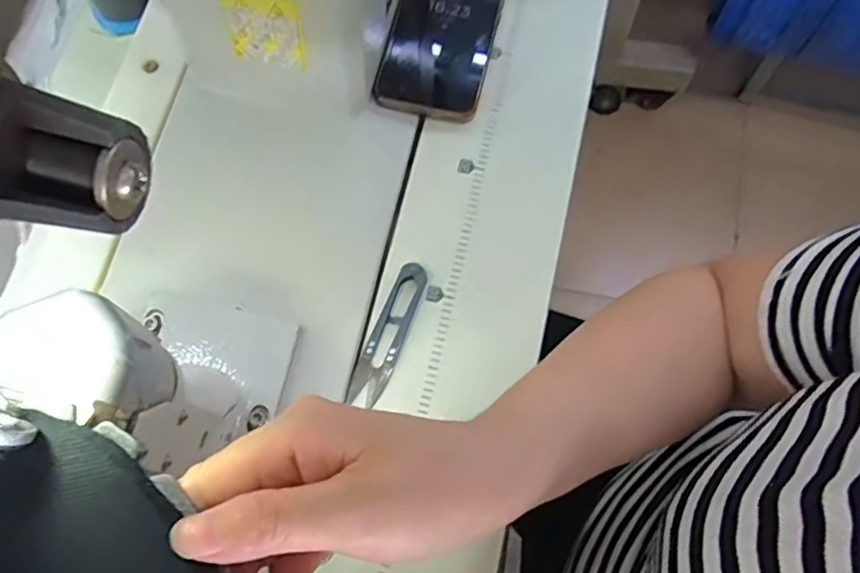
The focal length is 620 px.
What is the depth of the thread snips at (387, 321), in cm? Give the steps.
Edge pixels: (418, 263), (357, 405)
Actual span ≈ 10.1 cm
Apparent span = √((418 − 357)² + (405 − 263)²) = 155 px
Depth = focal length × actual span ÷ apparent span = 620 × 10.1 ÷ 155 = 40.4 cm
